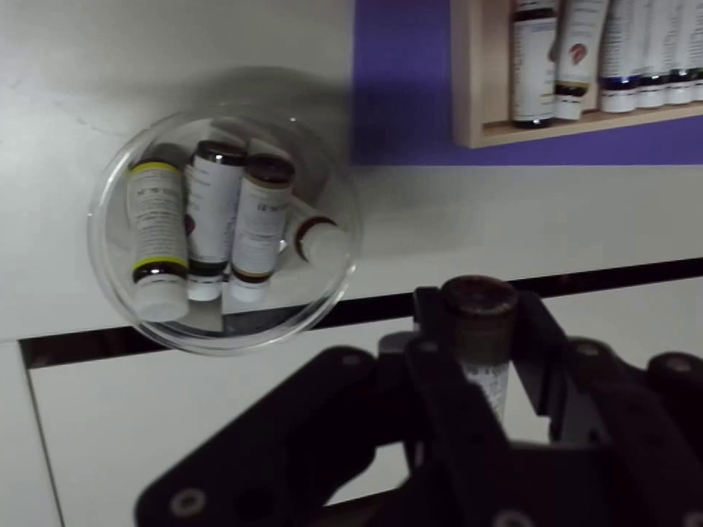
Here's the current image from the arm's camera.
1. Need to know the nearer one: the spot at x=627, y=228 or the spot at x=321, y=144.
The spot at x=321, y=144.
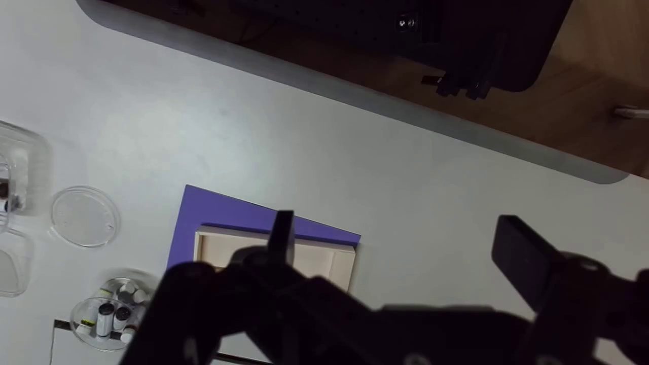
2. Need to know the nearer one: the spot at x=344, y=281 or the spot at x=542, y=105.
The spot at x=344, y=281.
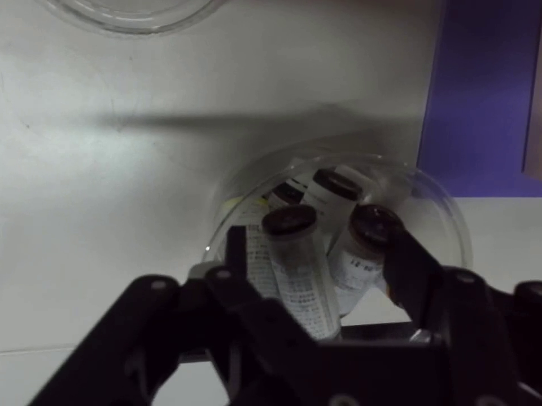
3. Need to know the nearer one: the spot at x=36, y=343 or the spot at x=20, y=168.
The spot at x=20, y=168.
